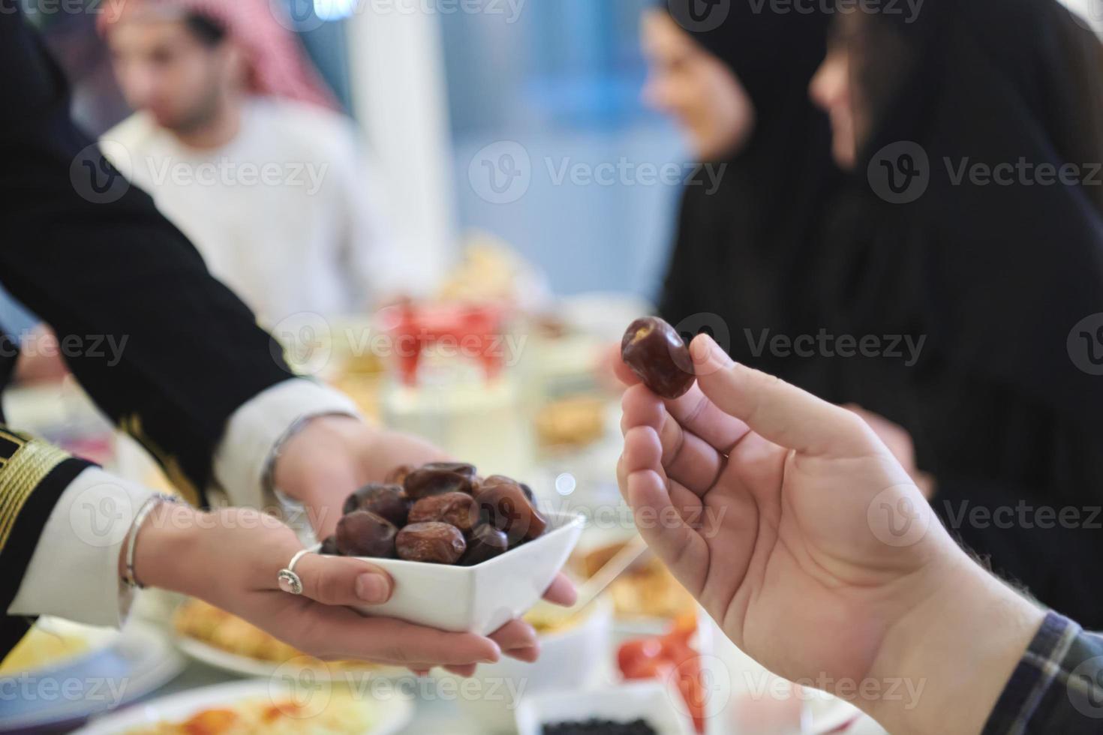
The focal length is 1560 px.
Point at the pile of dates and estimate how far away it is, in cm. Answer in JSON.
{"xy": [437, 517], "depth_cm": 78.1}
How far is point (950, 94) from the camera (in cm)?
117.7
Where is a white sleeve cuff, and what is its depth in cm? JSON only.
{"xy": [82, 553], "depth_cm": 82.7}
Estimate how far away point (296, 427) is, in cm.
93.8
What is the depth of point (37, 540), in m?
0.823
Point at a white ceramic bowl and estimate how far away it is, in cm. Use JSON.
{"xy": [479, 583], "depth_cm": 75.7}
